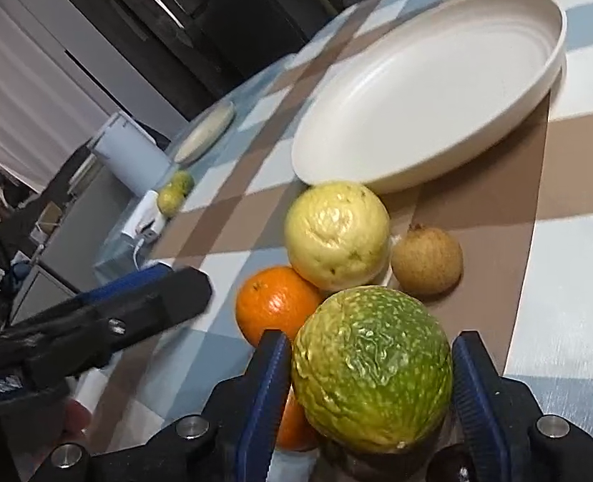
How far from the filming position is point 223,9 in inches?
84.43

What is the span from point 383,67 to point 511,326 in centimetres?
26.0

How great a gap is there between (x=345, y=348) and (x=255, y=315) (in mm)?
91

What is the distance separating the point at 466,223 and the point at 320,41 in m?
0.499

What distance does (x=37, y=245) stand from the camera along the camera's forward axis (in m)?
1.313

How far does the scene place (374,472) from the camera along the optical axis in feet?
0.454

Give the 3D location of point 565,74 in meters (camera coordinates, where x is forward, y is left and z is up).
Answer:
(0.195, -0.144, 0.093)

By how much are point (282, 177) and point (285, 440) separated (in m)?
0.239

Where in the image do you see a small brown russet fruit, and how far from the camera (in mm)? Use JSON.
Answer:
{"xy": [425, 261], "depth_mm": 157}

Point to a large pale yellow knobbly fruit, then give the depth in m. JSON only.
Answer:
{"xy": [337, 234], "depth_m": 0.176}

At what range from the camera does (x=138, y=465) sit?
74 millimetres

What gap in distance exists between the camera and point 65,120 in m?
3.236

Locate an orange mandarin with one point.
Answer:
[295,422]

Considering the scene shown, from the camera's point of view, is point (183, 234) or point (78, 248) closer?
point (183, 234)

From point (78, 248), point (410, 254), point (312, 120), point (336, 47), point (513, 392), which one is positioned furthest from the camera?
point (78, 248)

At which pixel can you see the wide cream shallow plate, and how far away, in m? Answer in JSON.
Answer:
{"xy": [493, 129], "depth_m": 0.174}

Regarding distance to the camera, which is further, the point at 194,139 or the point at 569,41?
the point at 194,139

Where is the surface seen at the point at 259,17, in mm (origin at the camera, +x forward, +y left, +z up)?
(2101, 233, 1168)

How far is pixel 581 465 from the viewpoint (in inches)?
2.15

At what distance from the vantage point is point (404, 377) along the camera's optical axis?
100mm

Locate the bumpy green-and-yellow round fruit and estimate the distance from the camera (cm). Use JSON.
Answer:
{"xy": [372, 379], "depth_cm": 10.0}

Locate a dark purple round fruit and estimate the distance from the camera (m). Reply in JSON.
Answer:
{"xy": [458, 479], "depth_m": 0.097}

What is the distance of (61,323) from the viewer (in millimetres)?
135
